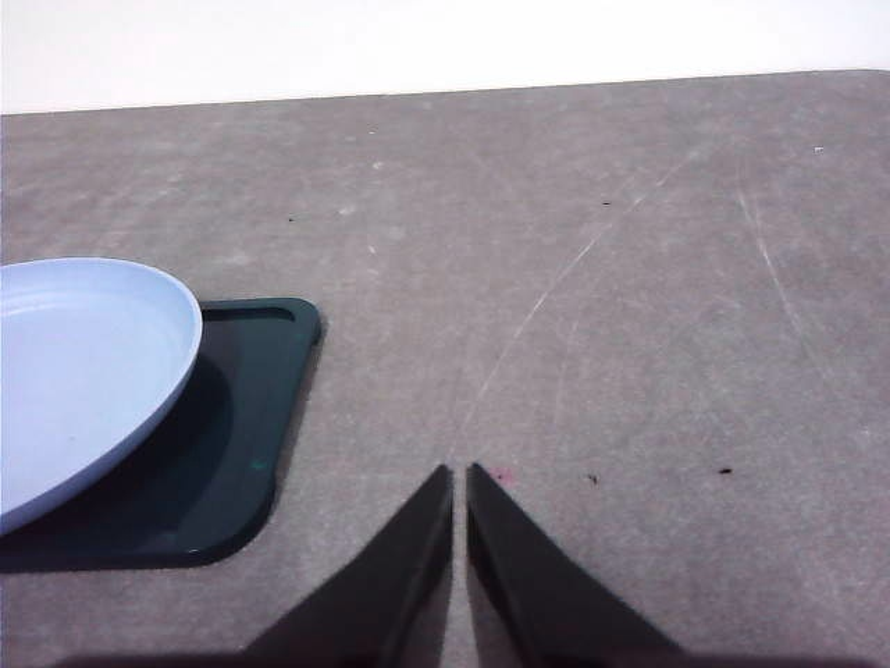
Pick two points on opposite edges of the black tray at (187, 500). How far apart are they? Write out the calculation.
Physical span ≈ 15.0 cm
Opposite edges: (99, 569), (317, 317)
Span in pixels = sqrt((317 - 99)^2 + (569 - 317)^2) = 333 px
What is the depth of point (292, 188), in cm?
48.9
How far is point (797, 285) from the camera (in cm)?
35.4
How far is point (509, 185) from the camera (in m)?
0.477
